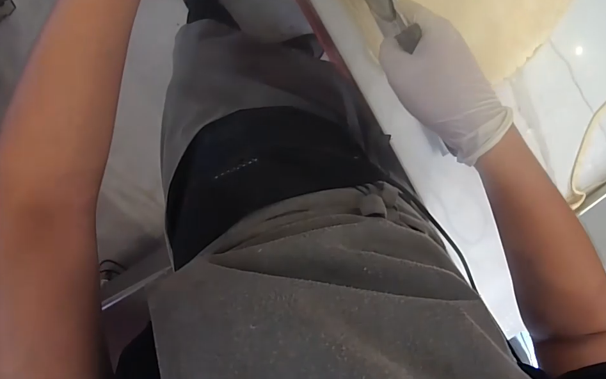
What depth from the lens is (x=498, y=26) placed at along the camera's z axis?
36.1cm

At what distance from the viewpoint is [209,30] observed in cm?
62.9

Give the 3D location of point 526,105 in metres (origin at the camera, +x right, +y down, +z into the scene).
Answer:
(0.288, -0.110, 0.441)

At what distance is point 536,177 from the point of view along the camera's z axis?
10.07 inches

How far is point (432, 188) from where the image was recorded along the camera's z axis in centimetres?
50.4

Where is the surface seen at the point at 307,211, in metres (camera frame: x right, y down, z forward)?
(0.004, 0.019, 0.327)

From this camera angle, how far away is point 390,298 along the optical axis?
23.8 cm

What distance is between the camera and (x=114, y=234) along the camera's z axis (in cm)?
145.6

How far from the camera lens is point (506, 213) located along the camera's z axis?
11.22 inches

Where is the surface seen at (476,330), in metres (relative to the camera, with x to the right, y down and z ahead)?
(0.107, 0.093, 0.222)

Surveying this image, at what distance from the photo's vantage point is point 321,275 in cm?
26.7

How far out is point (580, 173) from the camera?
20.98 inches
